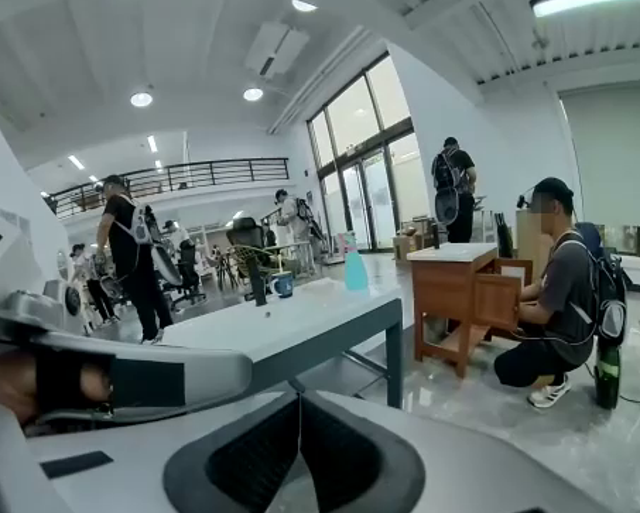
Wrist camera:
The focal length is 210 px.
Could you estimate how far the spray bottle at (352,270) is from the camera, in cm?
73.5
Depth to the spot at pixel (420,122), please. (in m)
3.271
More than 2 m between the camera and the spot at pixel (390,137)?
Yes.
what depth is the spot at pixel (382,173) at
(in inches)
178.3
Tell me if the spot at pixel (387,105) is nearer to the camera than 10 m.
Yes.
